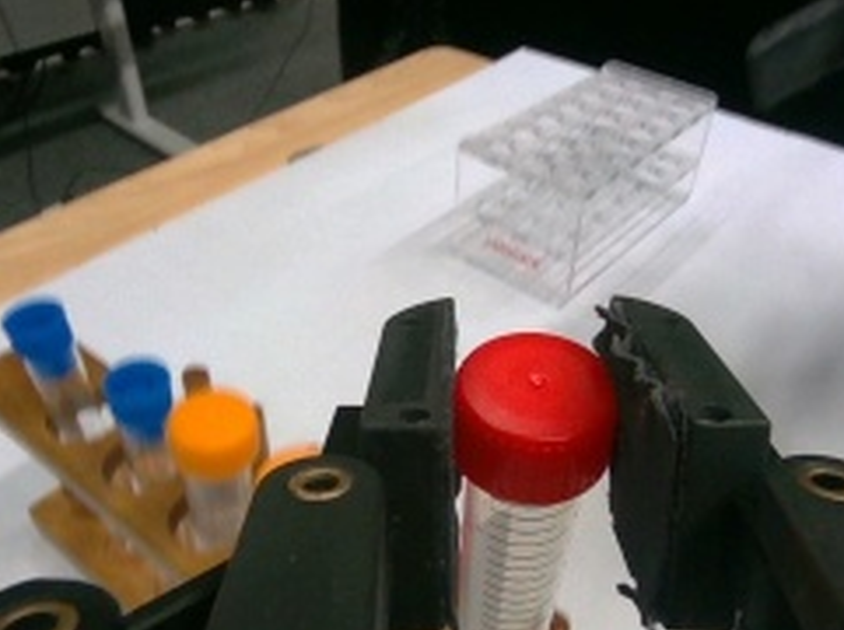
Prompt: Suppose a toy car drives from the orange-capped tube straight to the photo's right side. Does it have to cross the middle of the photo?
Response: Yes

Prompt: If I exchange the positions of the orange-capped tube and the red cap at 534,386, which way does the red cap at 534,386 travel in this photo, left or right?
Response: Left

Prompt: If this were one lens of a stereo pair, which would show the smaller disparity between left and right images: the red cap at 534,386 or the orange-capped tube?
Response: The orange-capped tube

Prompt: If the robot collected items in top-down order as shown in the photo, which of the blue cap at 40,330 or the orange-capped tube would be collected later?
Response: The orange-capped tube

Prompt: With a depth crop keeping only points farther than some threshold, which of the red cap at 534,386 or the orange-capped tube could be kept while the other is removed?
Response: The orange-capped tube

